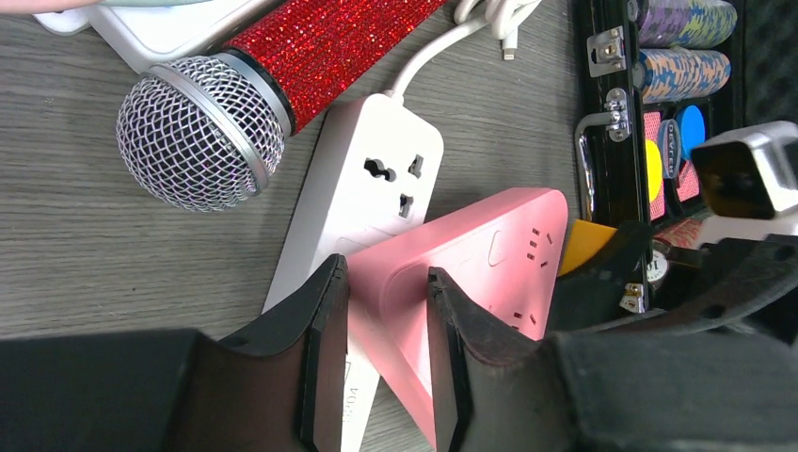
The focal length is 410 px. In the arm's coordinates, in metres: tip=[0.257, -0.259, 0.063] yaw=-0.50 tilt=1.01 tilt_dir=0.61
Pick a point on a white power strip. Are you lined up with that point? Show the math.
White power strip: pixel (373, 171)
Spot straight below the gripper: (390, 276)
Offset right in the picture ≈ 0.009 m (measured parallel to the ground, though from here the point appears left of the landing spot)
Offset up in the picture ≈ 0.042 m
Picture right, in the arm's axes = (cos(yaw), sin(yaw)) = (cos(-0.50), sin(-0.50)) = (0.878, -0.479)
Picture up, in the arm's axes = (-sin(yaw), cos(yaw)) = (0.479, 0.878)
Move = offset right × picture right + offset up × picture up = 0.009 × (0.878, -0.479) + 0.042 × (0.479, 0.878) = (0.028, 0.033) m
Target = tip + move = (0.257, -0.259) + (0.028, 0.033) = (0.285, -0.226) m
Distance to move = √(0.028² + 0.033²) = 0.043 m
Lined up (within 0.02 m)? 0.043 ≥ 0.02, so no
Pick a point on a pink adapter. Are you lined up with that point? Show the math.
Pink adapter: pixel (494, 242)
Spot straight below the gripper: (390, 276)
Offset right in the picture ≈ 0.054 m
Offset up in the picture ≈ 0.011 m
Picture right, in the arm's axes = (cos(yaw), sin(yaw)) = (cos(-0.50), sin(-0.50)) = (0.878, -0.479)
Picture up, in the arm's axes = (-sin(yaw), cos(yaw)) = (0.479, 0.878)
Move = offset right × picture right + offset up × picture up = 0.054 × (0.878, -0.479) + 0.011 × (0.479, 0.878) = (0.053, -0.016) m
Target = tip + move = (0.257, -0.259) + (0.053, -0.016) = (0.310, -0.275) m
Distance to move = √(0.053² + (-0.016)²) = 0.055 m
Lined up (within 0.02 m)? 0.055 ≥ 0.02, so no
